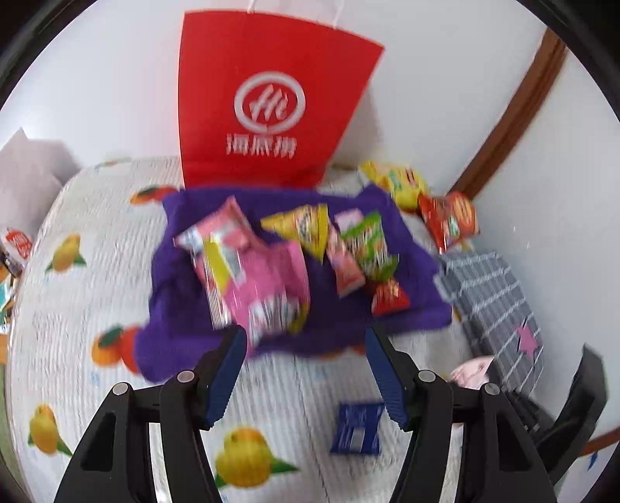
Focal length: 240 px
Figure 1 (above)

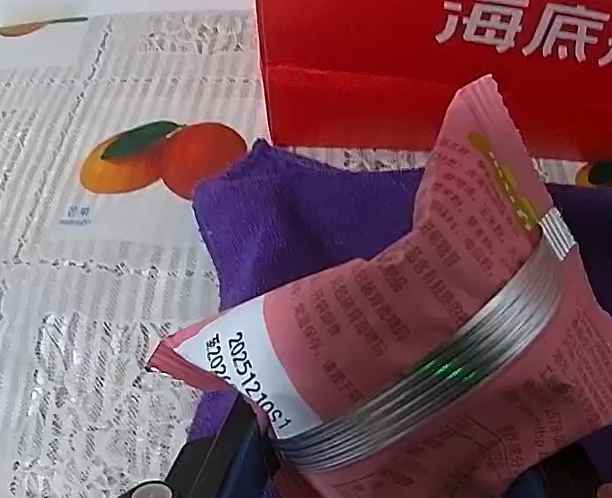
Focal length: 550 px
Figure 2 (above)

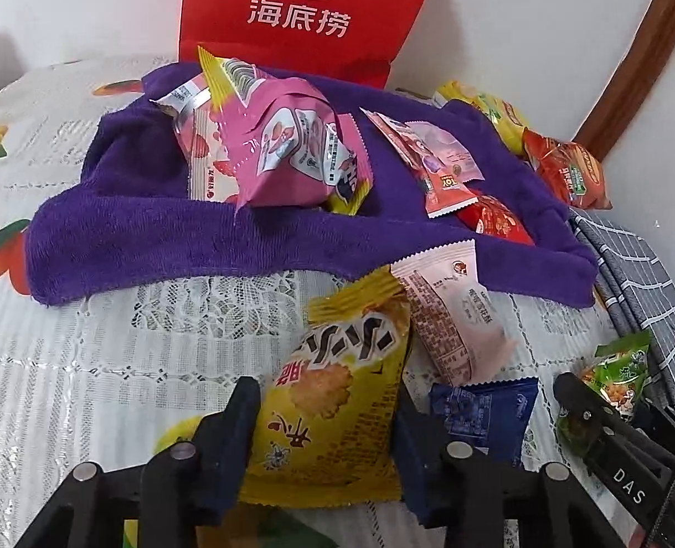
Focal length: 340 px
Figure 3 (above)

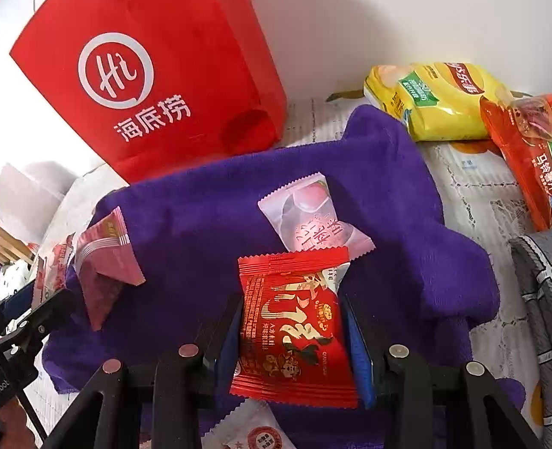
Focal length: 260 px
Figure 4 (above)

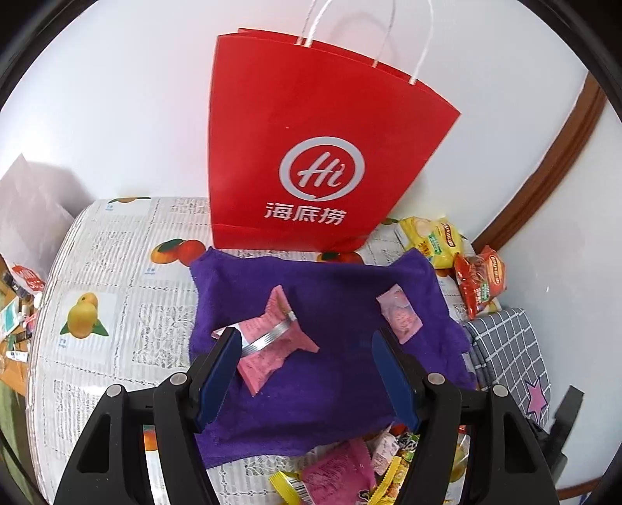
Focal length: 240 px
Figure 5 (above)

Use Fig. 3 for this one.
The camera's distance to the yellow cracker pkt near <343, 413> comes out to 0.091 m.
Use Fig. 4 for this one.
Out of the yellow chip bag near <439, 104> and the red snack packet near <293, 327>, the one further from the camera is the yellow chip bag.
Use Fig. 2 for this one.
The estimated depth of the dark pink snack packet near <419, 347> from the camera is 0.081 m.
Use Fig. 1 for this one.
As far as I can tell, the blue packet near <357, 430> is 0.189 m from the camera.
